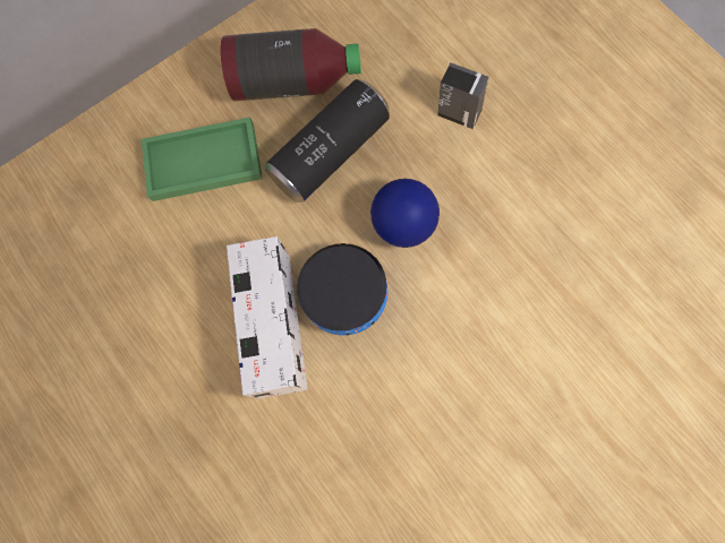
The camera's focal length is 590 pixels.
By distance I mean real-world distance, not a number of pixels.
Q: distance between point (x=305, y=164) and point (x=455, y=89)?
163 mm.
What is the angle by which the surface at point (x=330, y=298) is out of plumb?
90 degrees.
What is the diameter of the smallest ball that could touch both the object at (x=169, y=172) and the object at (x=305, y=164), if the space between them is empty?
12 mm.
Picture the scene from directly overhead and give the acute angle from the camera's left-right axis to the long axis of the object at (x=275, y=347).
81 degrees.
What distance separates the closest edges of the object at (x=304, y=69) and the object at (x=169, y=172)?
18 mm.
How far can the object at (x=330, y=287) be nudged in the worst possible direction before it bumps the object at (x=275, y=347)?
7 mm.
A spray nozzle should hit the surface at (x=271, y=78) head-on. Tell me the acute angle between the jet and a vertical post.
58 degrees.
